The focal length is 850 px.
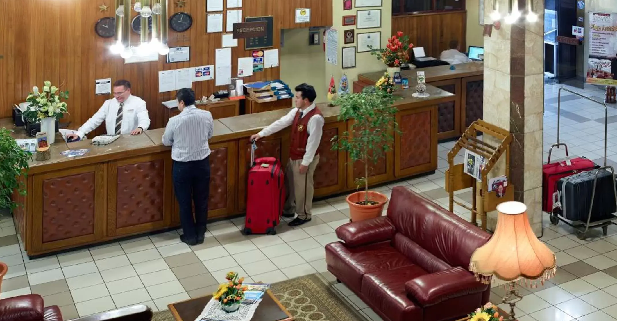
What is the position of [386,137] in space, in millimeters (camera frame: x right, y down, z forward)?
(881, -255, 9579)

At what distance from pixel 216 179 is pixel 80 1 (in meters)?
2.87

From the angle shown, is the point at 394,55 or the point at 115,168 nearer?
the point at 115,168

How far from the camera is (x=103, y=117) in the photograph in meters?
10.2

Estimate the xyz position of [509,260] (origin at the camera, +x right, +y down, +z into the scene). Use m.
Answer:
(1.30, 0.64, 5.47)

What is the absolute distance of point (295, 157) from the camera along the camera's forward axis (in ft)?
31.5

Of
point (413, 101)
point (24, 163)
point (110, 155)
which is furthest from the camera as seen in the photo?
point (413, 101)

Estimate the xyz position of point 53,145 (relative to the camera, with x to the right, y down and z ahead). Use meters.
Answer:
(-2.70, -0.15, 9.18)

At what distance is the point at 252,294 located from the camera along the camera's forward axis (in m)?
6.87

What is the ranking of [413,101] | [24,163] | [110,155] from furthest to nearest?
[413,101]
[110,155]
[24,163]

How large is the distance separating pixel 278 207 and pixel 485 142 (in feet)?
7.78

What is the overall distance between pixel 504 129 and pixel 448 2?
23.5 ft

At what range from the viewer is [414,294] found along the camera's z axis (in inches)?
261

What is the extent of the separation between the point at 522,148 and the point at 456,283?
2511 mm

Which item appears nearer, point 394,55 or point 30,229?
point 30,229

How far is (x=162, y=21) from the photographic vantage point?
10.7ft

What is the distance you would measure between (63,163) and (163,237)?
1.41 metres

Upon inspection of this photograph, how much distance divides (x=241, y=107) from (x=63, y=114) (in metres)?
2.83

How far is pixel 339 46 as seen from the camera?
41.3 ft

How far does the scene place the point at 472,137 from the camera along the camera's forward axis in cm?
891

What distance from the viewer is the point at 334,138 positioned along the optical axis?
10.2 meters

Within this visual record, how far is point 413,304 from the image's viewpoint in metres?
6.63

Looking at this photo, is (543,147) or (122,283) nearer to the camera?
(122,283)
